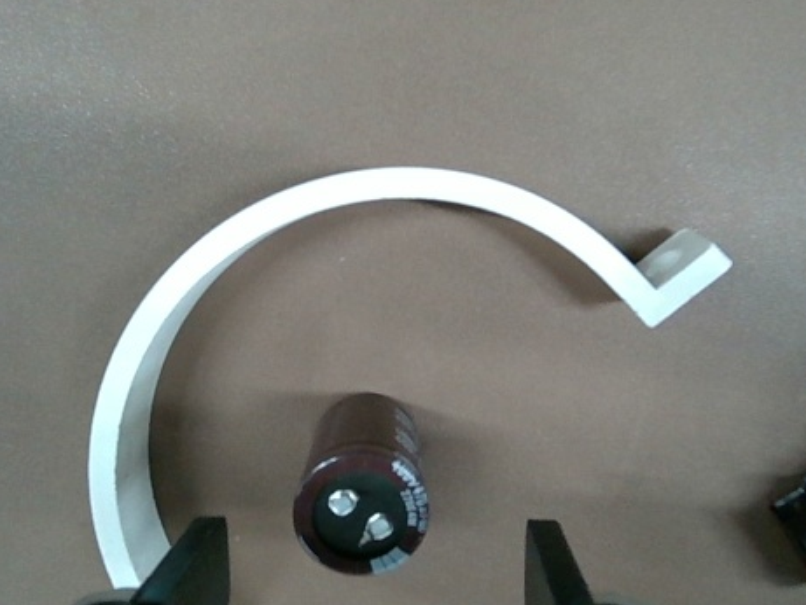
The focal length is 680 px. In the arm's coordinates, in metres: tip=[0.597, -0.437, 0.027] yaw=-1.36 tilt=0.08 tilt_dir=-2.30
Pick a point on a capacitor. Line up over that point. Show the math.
Capacitor: at (364, 485)
Spot straight below the gripper: (377, 511)
Gap right in the image ~ -0.001 m
Gap up in the image ~ 0.028 m
Image right, in the arm's axes = (cos(yaw), sin(yaw)) = (cos(-1.36), sin(-1.36)) = (0.209, -0.978)
Image up, in the arm's axes = (-sin(yaw), cos(yaw)) = (0.978, 0.209)
Move = gap right * image right + gap up * image up = -0.001 * (0.209, -0.978) + 0.028 * (0.978, 0.209) = (0.027, 0.007) m
Target = tip + move = (0.597, -0.437) + (0.027, 0.007) = (0.624, -0.430) m
Distance to move = sqrt(0.027**2 + 0.007**2) = 0.028 m
Already lined up (within 0.02 m)? 0.028 >= 0.02, so no
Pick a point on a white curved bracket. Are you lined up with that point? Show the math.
White curved bracket: at (212, 254)
Spot straight below the gripper: (377, 511)
Gap right in the image ~ -0.036 m
Gap up in the image ~ 0.078 m
Image right, in the arm's axes = (cos(yaw), sin(yaw)) = (cos(-1.36), sin(-1.36)) = (0.209, -0.978)
Image up, in the arm's axes = (-sin(yaw), cos(yaw)) = (0.978, 0.209)
Move = gap right * image right + gap up * image up = -0.036 * (0.209, -0.978) + 0.078 * (0.978, 0.209) = (0.069, 0.052) m
Target = tip + move = (0.597, -0.437) + (0.069, 0.052) = (0.666, -0.385) m
Distance to move = sqrt(0.069**2 + 0.052**2) = 0.086 m
Lined up (within 0.02 m)? 0.086 >= 0.02, so no
